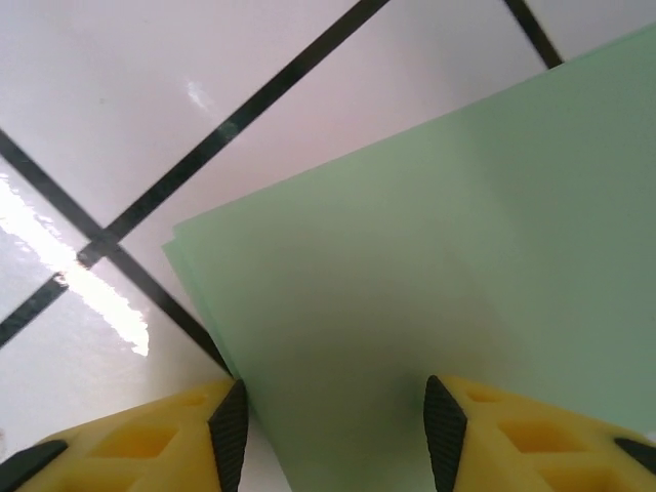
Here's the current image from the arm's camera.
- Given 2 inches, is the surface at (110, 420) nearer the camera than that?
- No.
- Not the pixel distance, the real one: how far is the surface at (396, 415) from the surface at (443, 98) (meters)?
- Approximately 0.076 meters.
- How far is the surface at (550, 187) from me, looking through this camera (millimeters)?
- I'd say 95 millimeters.
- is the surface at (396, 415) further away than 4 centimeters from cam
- Yes.
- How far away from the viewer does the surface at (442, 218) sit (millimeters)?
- The surface at (442, 218) sits about 93 millimeters away.
